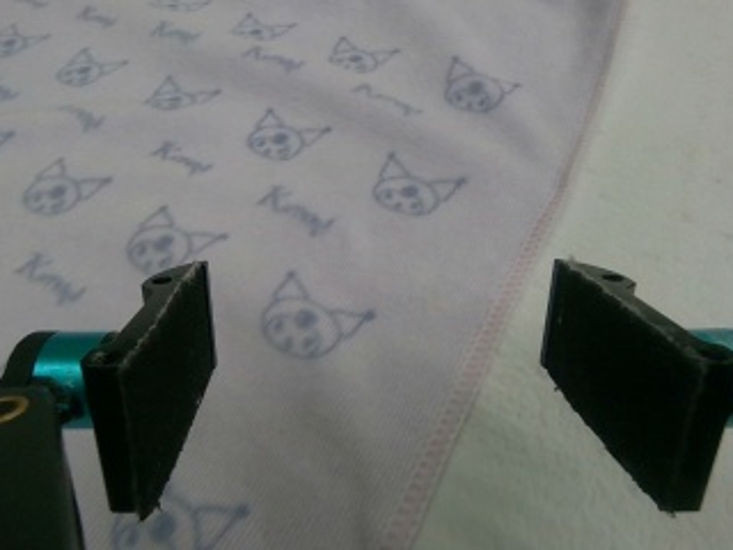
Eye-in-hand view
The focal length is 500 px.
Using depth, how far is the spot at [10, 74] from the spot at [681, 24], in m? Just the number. 0.298
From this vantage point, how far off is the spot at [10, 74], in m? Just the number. 0.213
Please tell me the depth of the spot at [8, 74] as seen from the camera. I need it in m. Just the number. 0.213
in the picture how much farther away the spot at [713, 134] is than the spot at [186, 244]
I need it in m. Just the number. 0.030
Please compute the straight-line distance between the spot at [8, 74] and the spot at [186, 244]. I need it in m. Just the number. 0.147
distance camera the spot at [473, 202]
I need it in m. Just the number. 0.164
